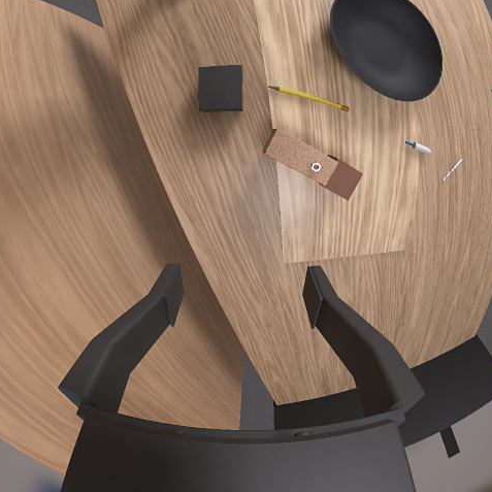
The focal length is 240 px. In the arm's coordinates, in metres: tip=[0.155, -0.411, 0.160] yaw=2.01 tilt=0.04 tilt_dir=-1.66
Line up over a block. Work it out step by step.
Block: pixel (342, 179)
Where the gripper would land: (249, 187)
Gap right in the picture: about 0.119 m
Gap up in the picture: about 0.028 m
Picture right, in the arm's axes = (cos(yaw), sin(yaw)) = (cos(2.01), sin(2.01)) = (-0.425, 0.905)
Picture up, in the arm's axes = (-sin(yaw), cos(yaw)) = (-0.905, -0.425)
Move = gap right * picture right + gap up * picture up = 0.119 * (-0.425, 0.905) + 0.028 * (-0.905, -0.425) = (-0.076, 0.096) m
Goal = tip + move = (0.155, -0.411) + (-0.076, 0.096) = (0.079, -0.315) m
Length of the move = sqrt((-0.076)^2 + 0.096^2) = 0.122 m
Lined up to begin with (within 0.02 m)? 0.122 >= 0.02, so no
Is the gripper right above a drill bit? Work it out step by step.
Drill bit: pixel (453, 168)
Where the gripper would land: (249, 187)
Gap right in the picture: about 0.359 m
Gap up in the picture: about 0.072 m
Picture right, in the arm's axes = (cos(yaw), sin(yaw)) = (cos(2.01), sin(2.01)) = (-0.425, 0.905)
Picture up, in the arm's axes = (-sin(yaw), cos(yaw)) = (-0.905, -0.425)
Move = gap right * picture right + gap up * picture up = 0.359 * (-0.425, 0.905) + 0.072 * (-0.905, -0.425) = (-0.218, 0.294) m
Goal = tip + move = (0.155, -0.411) + (-0.218, 0.294) = (-0.063, -0.117) m
Length of the move = sqrt((-0.218)^2 + 0.294^2) = 0.366 m
Lined up (within 0.02 m)? 0.366 >= 0.02, so no
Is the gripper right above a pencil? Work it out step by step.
Pencil: pixel (310, 97)
Where the gripper would land: (249, 187)
Gap right in the picture: about 0.079 m
Gap up in the picture: about 0.133 m
Picture right, in the arm's axes = (cos(yaw), sin(yaw)) = (cos(2.01), sin(2.01)) = (-0.425, 0.905)
Picture up, in the arm's axes = (-sin(yaw), cos(yaw)) = (-0.905, -0.425)
Move = gap right * picture right + gap up * picture up = 0.079 * (-0.425, 0.905) + 0.133 * (-0.905, -0.425) = (-0.154, 0.015) m
Goal = tip + move = (0.155, -0.411) + (-0.154, 0.015) = (0.001, -0.396) m
Length of the move = sqrt((-0.154)^2 + 0.015^2) = 0.155 m
Lined up (within 0.02 m)? 0.155 >= 0.02, so no
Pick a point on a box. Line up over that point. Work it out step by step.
Box: pixel (299, 156)
Where the gripper would land: (249, 187)
Gap right in the picture: about 0.057 m
Gap up in the picture: about 0.055 m
Picture right, in the arm's axes = (cos(yaw), sin(yaw)) = (cos(2.01), sin(2.01)) = (-0.425, 0.905)
Picture up, in the arm's axes = (-sin(yaw), cos(yaw)) = (-0.905, -0.425)
Move = gap right * picture right + gap up * picture up = 0.057 * (-0.425, 0.905) + 0.055 * (-0.905, -0.425) = (-0.074, 0.028) m
Goal = tip + move = (0.155, -0.411) + (-0.074, 0.028) = (0.081, -0.383) m
Length of the move = sqrt((-0.074)^2 + 0.028^2) = 0.079 m
Lined up to begin with (within 0.02 m)? 0.079 >= 0.02, so no
